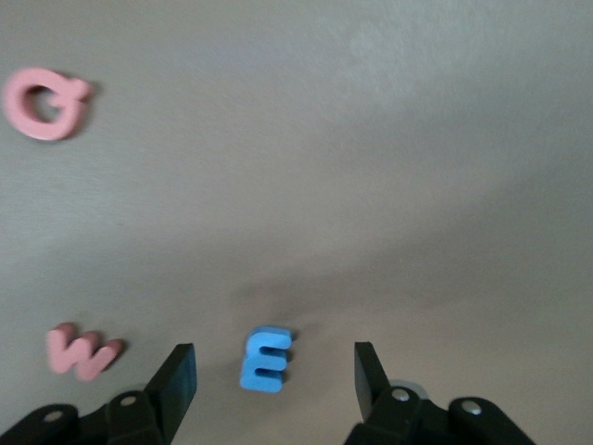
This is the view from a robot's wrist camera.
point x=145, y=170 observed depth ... 18.5cm
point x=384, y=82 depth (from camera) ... 18.5cm
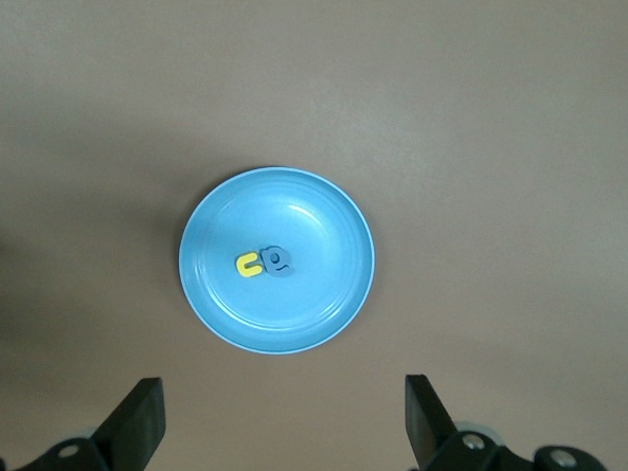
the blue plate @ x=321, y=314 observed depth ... 44.5cm
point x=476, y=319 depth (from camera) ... 47.5cm
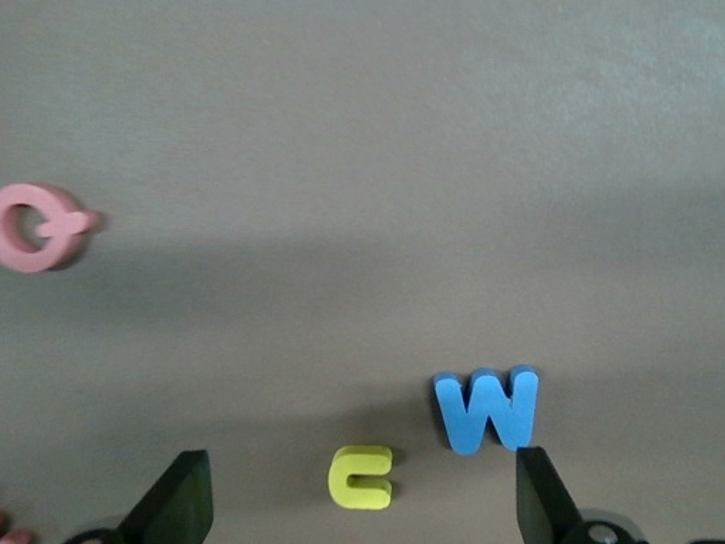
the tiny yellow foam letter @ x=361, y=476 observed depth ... 22.2cm
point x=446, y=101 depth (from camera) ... 19.6cm
